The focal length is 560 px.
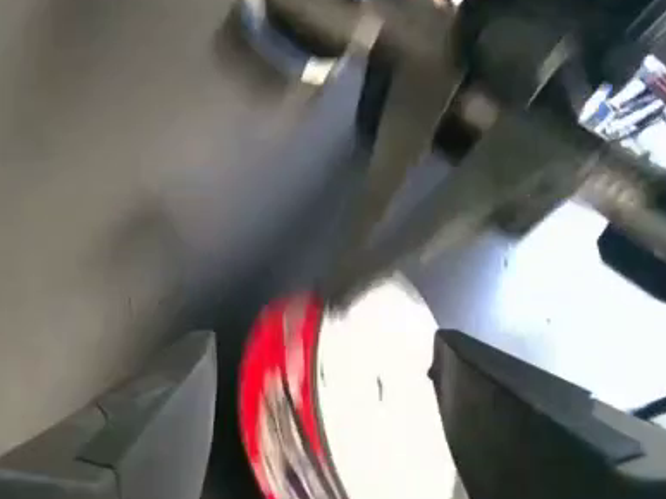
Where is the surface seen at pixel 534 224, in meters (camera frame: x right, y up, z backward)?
(0.064, 0.008, -0.186)

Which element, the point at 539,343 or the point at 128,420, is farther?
the point at 539,343

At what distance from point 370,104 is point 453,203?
0.050 metres

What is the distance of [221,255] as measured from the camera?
22.6cm

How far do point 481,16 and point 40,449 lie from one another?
0.165 m

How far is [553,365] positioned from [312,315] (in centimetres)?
22.9

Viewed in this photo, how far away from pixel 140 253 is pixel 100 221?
1.9 cm

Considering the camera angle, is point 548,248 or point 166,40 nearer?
point 166,40

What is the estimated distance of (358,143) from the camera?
0.349 metres

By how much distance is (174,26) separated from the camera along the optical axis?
0.298m

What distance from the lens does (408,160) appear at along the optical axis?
168mm

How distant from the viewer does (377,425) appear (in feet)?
0.525

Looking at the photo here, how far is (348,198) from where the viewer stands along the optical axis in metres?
0.307

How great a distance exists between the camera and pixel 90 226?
19.4 centimetres

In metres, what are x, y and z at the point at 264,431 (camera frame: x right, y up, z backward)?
(-0.019, -0.050, -0.153)

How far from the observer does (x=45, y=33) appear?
0.234m

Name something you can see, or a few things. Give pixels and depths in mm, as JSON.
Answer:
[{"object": "tin", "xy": [341, 420], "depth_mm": 151}]

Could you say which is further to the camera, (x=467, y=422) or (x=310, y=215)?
(x=310, y=215)
